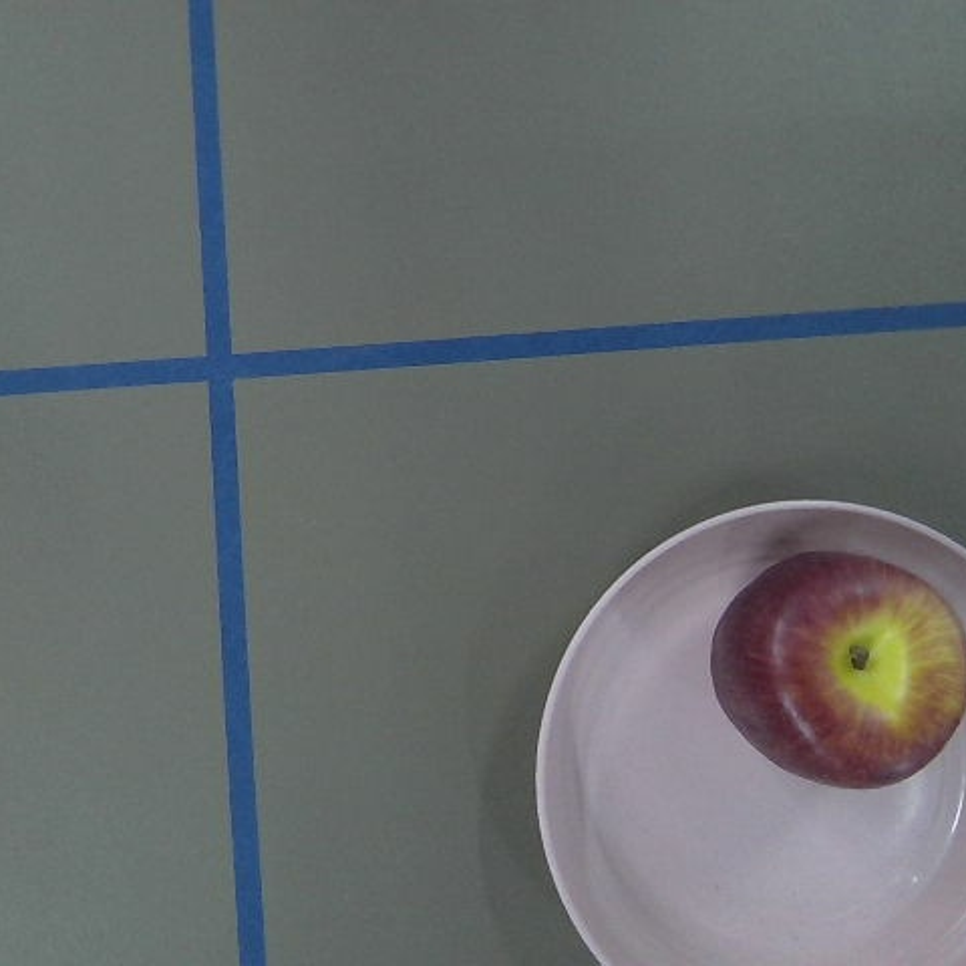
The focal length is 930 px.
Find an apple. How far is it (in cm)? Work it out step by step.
Location: (842, 669)
Opposite edges: (790, 768), (892, 565)
Span in pixels = √((892 - 790)² + (768 - 565)²) = 227 px
Actual span ≈ 7.5 cm
Distance = focal length · actual span / span in pixels = 930 · 7.5 / 227 = 30.7 cm
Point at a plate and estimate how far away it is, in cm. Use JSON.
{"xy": [695, 856], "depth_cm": 35.5}
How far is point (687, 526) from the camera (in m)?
0.370
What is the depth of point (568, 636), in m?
0.368
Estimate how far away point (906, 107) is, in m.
0.379
